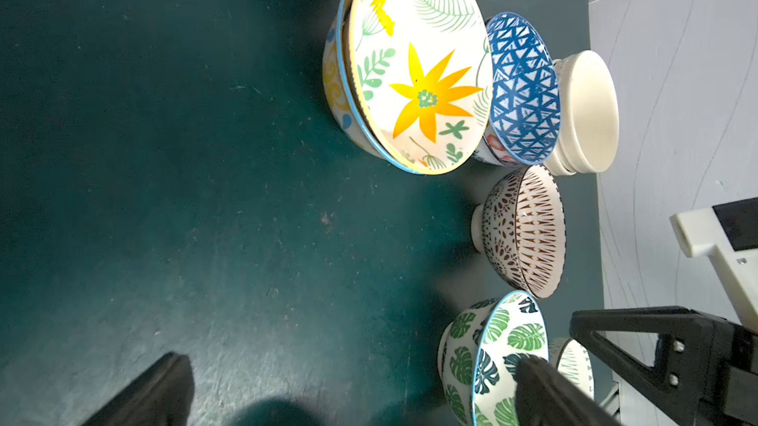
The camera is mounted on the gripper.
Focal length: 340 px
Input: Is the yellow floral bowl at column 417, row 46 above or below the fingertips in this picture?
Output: Above.
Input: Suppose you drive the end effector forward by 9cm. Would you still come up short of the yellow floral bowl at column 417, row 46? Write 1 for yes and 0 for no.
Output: 1
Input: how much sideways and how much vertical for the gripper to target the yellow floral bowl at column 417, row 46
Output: Right 4.3cm and up 6.2cm.
